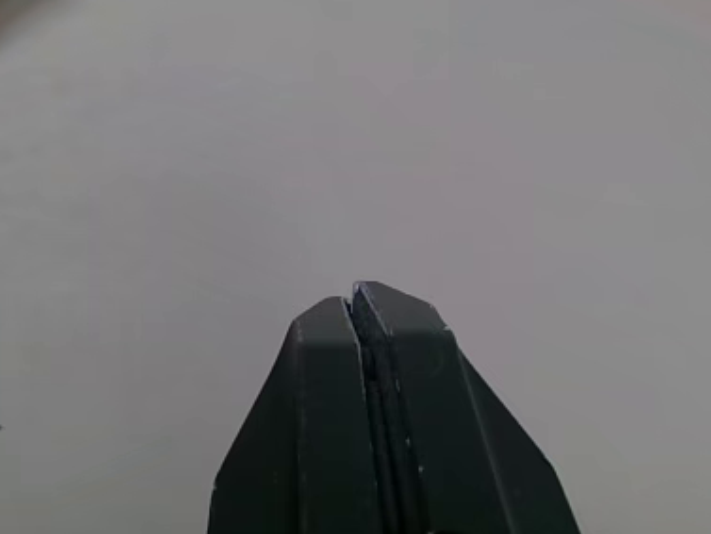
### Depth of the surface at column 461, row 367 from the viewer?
7.3cm

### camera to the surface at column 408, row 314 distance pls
8.1cm

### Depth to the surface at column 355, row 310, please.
8.8cm

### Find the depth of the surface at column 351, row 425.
6.6cm

